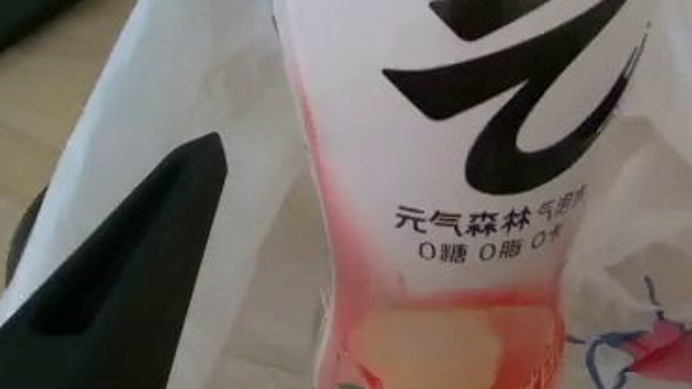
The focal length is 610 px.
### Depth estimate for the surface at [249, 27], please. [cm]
16.8 cm.

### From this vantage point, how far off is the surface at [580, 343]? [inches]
7.7 in.

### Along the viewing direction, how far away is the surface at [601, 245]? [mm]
217 mm.

